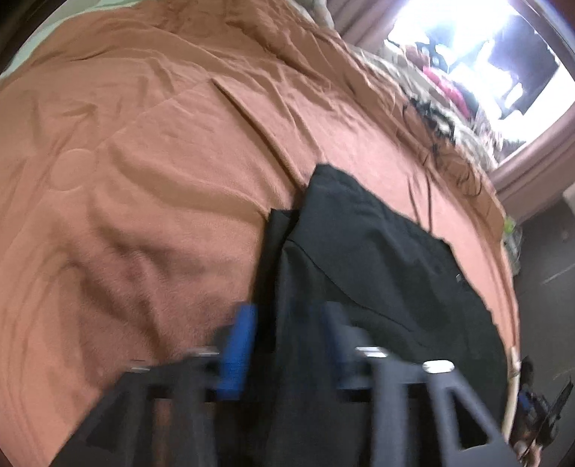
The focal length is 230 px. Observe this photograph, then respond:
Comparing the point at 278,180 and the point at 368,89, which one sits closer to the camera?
the point at 278,180

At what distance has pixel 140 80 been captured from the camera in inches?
8.80

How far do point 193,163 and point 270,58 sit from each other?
0.419 meters

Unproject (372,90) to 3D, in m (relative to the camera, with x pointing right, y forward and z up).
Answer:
(0.226, 0.501, 0.383)

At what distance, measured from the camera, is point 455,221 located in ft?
1.515

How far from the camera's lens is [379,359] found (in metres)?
0.065

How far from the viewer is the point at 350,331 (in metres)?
0.086

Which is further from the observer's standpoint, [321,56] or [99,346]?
[321,56]

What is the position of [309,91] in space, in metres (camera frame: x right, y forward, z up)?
(0.046, 0.406, 0.290)

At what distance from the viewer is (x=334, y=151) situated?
32.9 cm

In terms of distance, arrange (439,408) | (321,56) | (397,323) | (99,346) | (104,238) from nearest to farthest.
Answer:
(439,408)
(99,346)
(104,238)
(397,323)
(321,56)

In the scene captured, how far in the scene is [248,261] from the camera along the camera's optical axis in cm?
17.3

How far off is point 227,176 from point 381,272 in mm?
165

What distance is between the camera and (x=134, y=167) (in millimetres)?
164

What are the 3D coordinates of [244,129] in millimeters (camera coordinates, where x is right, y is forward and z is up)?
(-52, 258, 127)

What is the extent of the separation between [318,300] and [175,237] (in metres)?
0.110

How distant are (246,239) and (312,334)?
0.090 m

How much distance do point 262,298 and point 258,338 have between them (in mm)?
33

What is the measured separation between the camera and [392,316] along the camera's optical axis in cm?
17.4

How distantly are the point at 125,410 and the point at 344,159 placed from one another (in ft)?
1.182

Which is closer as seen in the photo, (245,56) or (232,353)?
(232,353)

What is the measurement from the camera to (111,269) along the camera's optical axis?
0.121m

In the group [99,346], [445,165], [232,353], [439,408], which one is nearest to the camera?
[439,408]
